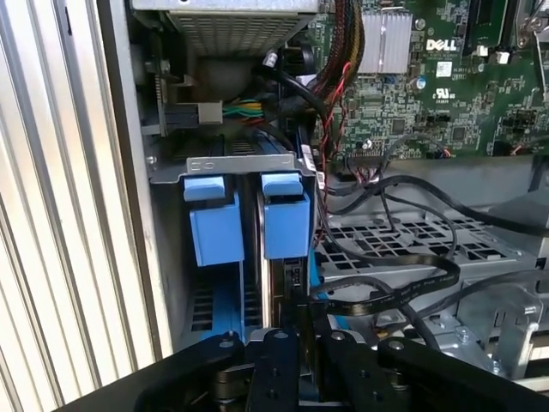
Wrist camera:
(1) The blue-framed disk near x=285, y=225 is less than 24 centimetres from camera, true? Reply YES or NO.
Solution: YES
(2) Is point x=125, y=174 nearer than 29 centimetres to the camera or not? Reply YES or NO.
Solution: YES
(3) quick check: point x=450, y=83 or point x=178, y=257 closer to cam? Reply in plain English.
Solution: point x=178, y=257
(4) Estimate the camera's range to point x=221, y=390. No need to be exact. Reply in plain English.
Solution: The camera is 10 centimetres from point x=221, y=390.
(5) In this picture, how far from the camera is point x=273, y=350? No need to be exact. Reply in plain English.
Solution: Close to 10 centimetres.
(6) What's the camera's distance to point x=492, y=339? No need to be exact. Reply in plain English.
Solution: About 23 centimetres from the camera.
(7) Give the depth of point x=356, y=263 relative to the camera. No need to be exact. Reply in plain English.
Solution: The depth is 25 centimetres.
